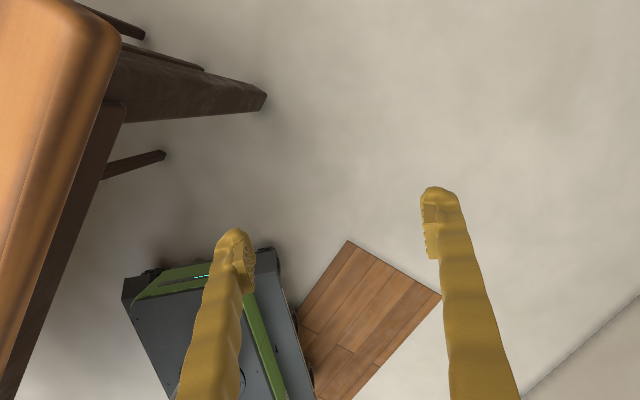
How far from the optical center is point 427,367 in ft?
3.74

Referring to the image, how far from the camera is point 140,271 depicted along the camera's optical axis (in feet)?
3.47

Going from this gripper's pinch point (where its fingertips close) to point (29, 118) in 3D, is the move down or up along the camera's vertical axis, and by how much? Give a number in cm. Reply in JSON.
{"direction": "up", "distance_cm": 6.1}

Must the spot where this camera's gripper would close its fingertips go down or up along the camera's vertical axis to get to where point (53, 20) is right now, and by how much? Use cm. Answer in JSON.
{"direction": "up", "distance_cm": 10.7}

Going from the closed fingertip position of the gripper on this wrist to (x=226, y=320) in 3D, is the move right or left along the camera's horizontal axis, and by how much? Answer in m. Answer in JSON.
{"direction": "left", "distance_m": 0.040}

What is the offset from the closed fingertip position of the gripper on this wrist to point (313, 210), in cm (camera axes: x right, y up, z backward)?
(-2.9, -1.8, -79.1)

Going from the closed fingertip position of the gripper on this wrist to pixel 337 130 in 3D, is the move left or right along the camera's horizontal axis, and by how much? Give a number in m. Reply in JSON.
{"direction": "right", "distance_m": 0.044}

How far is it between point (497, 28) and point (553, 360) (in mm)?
1166

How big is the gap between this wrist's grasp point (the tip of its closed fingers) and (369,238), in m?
0.84

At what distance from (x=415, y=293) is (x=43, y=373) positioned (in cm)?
152.4

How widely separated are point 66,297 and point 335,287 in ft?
3.26

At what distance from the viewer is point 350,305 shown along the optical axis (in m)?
1.06

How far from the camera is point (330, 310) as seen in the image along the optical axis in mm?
1068

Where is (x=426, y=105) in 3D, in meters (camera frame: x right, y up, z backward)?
(0.305, 0.270, -0.854)

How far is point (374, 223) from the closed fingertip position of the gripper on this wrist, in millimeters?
817

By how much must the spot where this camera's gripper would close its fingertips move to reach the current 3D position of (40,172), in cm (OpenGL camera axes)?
(-17.9, 3.2, -0.9)

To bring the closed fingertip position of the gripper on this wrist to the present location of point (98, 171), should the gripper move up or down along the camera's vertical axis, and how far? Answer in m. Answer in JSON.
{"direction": "up", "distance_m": 0.043}

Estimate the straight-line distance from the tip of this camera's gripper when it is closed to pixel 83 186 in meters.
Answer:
0.26

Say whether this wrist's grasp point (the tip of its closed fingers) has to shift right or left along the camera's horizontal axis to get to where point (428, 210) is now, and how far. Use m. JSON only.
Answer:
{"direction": "right", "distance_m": 0.043}

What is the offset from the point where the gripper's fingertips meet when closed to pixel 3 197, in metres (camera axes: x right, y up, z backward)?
(-0.201, 0.017, -0.009)
